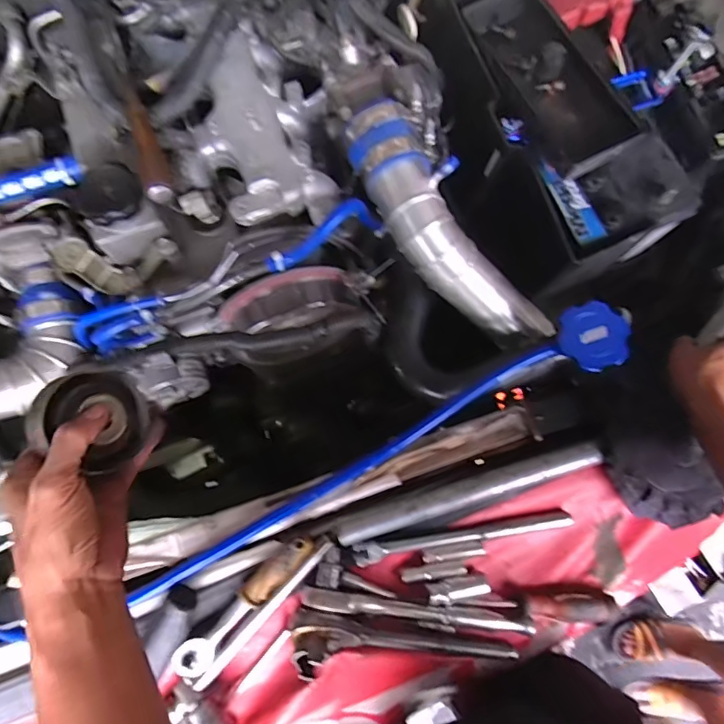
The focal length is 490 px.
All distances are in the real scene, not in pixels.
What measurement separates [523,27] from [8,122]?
78.3 centimetres

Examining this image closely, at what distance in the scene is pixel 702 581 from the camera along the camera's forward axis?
1.521m

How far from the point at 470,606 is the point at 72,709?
362 mm

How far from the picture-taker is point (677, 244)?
0.691m

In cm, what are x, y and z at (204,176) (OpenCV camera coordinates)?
(-17.4, -20.4, 53.6)

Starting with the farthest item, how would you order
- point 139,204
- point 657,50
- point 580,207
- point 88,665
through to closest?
point 657,50 > point 580,207 > point 139,204 > point 88,665

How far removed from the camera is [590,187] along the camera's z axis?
0.540 meters

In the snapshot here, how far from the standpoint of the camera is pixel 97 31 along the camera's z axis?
555 millimetres

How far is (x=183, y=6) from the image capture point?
565 millimetres

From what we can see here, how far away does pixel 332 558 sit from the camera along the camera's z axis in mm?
486

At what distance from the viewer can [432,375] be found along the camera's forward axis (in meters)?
0.542

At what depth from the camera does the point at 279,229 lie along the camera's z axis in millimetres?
513

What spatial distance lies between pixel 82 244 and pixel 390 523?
43.1 centimetres

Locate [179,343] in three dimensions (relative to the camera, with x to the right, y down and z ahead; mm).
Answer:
(-178, -18, 474)

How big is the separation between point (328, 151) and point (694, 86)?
467 mm

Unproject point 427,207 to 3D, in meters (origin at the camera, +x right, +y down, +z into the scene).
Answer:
(0.066, -0.156, 0.489)

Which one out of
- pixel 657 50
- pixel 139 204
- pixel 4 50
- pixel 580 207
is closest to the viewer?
pixel 139 204

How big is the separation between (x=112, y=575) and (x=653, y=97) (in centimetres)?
70.9

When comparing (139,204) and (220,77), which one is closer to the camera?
(139,204)

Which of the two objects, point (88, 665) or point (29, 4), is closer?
point (88, 665)

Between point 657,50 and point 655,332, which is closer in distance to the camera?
point 657,50

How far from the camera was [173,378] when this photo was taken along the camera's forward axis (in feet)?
1.841

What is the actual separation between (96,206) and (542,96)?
49.5 centimetres
